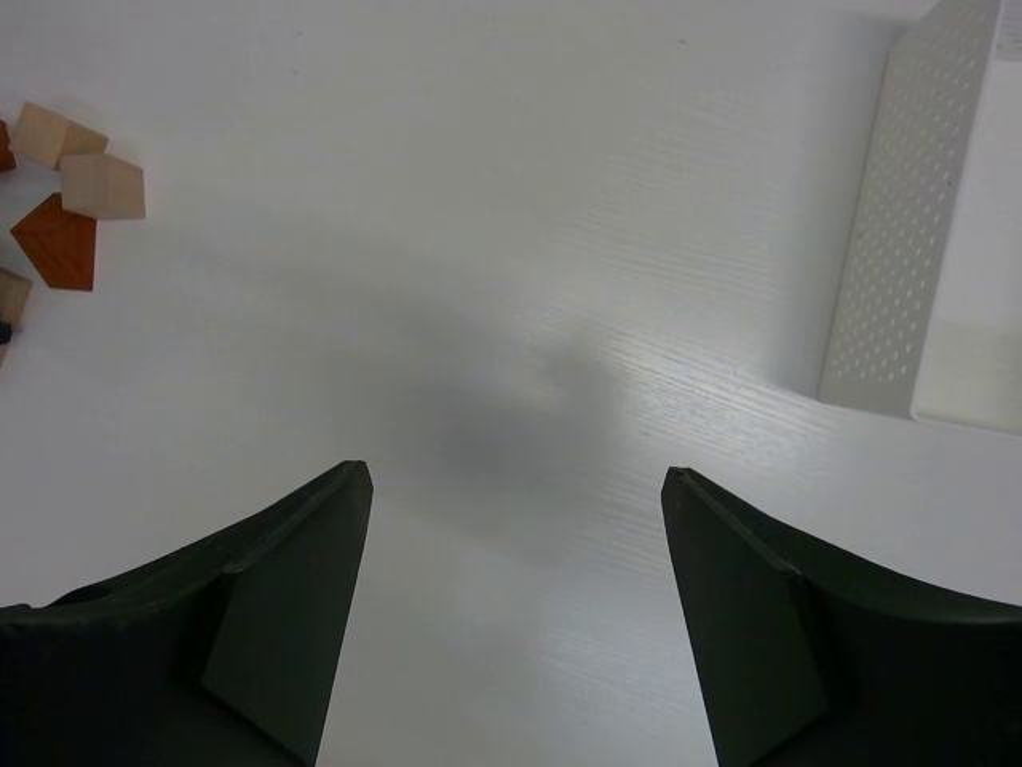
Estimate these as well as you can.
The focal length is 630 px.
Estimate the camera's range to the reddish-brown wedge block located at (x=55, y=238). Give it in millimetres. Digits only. 360
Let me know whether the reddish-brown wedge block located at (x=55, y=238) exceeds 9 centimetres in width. no
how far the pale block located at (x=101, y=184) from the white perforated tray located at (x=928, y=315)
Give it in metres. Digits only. 0.422
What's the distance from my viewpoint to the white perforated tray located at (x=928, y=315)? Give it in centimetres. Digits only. 25.1
